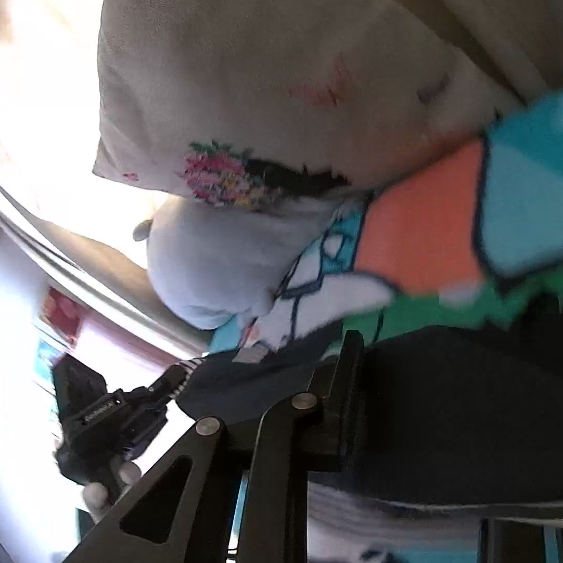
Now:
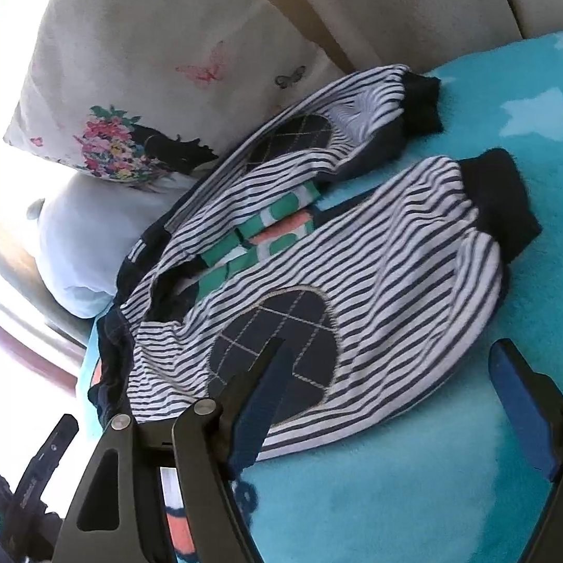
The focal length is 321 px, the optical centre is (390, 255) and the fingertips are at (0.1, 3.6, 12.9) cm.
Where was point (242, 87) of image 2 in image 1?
[377, 106]
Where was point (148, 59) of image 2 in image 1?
[249, 84]
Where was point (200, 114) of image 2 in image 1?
[328, 140]
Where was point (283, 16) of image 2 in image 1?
[414, 18]
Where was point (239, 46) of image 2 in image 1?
[365, 57]
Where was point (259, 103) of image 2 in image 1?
[402, 122]
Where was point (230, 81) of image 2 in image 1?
[361, 100]
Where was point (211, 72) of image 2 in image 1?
[335, 92]
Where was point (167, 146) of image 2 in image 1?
[291, 177]
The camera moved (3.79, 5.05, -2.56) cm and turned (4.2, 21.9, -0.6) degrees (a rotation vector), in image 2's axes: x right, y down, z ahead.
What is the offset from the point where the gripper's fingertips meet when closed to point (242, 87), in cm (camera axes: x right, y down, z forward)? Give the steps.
Same point in image 1: (377, 106)
Lens distortion: too large to triangulate
Estimated depth ≈ 21.5 cm
Right of the camera ≈ -12.1 cm
Down from the camera ≈ -13.7 cm
From the fingertips = (right, down, depth) - fingertips = (-12.1, -13.7, 21.5) - (0.1, 3.6, 12.9) = (-12.2, -17.3, 8.6) cm
Between the fingers? no
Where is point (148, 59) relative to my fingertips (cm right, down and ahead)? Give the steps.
Same point in image 1: (249, 84)
Lens distortion: too large to triangulate
Estimated depth ≈ 14.9 cm
Right of the camera ≈ -17.7 cm
Down from the camera ≈ -14.3 cm
From the fingertips = (right, down, depth) - fingertips = (-17.7, -14.3, 14.9) - (0.1, 3.6, 12.9) = (-17.8, -17.9, 2.0) cm
Between the fingers? no
